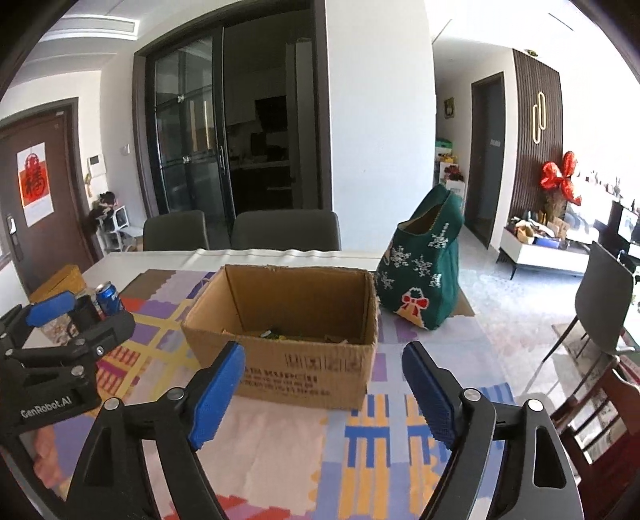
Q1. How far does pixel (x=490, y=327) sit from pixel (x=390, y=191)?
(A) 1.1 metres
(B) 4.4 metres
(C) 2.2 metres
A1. (A)

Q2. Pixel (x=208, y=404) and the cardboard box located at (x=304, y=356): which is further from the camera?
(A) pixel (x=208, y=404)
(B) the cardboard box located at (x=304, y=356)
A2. (B)

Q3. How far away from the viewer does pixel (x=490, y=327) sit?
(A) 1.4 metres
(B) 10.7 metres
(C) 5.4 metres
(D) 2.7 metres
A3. (A)

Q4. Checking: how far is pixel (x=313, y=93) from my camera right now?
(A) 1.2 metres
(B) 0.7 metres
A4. (A)

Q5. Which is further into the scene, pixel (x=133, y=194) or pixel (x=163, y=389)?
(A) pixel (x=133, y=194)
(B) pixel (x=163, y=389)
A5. (A)

